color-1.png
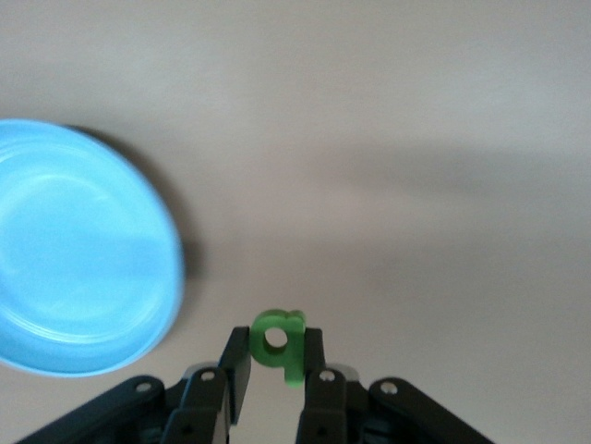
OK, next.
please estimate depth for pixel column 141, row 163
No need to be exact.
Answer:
Roughly 26 centimetres
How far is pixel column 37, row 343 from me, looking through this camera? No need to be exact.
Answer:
Roughly 29 centimetres
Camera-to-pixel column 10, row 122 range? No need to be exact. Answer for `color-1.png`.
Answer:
Roughly 23 centimetres
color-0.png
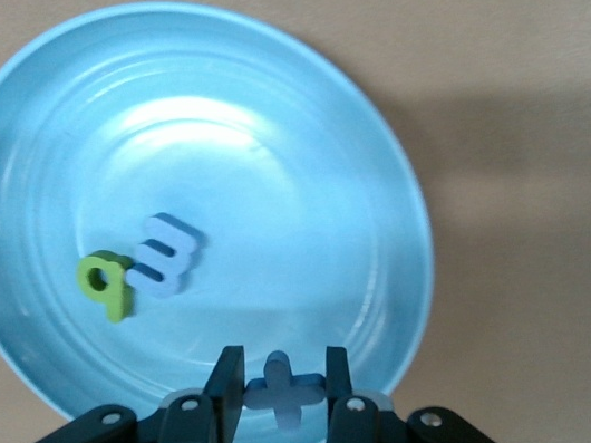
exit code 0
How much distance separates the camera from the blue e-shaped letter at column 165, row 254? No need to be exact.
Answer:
Roughly 19 centimetres
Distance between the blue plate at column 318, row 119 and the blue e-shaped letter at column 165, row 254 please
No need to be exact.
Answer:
Roughly 9 centimetres
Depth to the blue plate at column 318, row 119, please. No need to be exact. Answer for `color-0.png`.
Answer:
Roughly 17 centimetres
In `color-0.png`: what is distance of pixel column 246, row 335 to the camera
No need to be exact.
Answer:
Roughly 20 centimetres
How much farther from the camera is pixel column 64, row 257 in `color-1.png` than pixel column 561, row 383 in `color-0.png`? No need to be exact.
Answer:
9 centimetres
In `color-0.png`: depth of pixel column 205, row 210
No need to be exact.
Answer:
Roughly 19 centimetres
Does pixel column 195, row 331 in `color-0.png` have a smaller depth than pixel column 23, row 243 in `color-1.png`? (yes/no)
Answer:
Yes
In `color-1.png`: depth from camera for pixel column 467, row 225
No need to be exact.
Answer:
Roughly 28 centimetres
